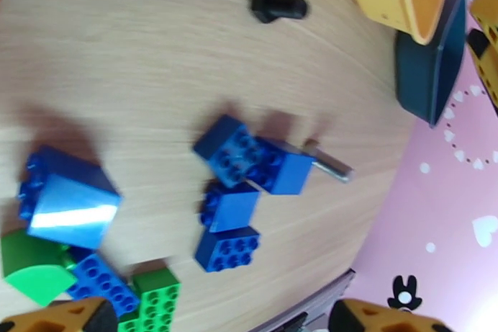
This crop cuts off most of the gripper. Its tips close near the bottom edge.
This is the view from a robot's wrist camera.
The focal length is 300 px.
Input: Euclidean distance, fingertips → the green brick at [157, 287]? Give it in centimetres. Reply in plain English.
Output: The green brick at [157, 287] is located 12.2cm from the end effector's fingertips.
Input: Euclidean distance, fingertips → the small black screw? Give it in centimetres. Reply in plain English.
Output: The small black screw is located 15.9cm from the end effector's fingertips.
Input: Euclidean distance, fingertips → the square blue brick at [69, 199]? Give it in centimetres. Reply in plain English.
Output: The square blue brick at [69, 199] is located 7.9cm from the end effector's fingertips.
